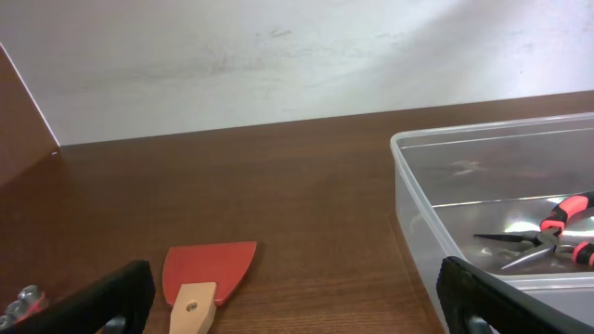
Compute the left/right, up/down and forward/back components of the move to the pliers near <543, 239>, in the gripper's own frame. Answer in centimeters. 23.1 right, then 11.2 down, then 15.2 forward
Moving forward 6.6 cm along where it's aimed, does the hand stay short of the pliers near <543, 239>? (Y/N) Y
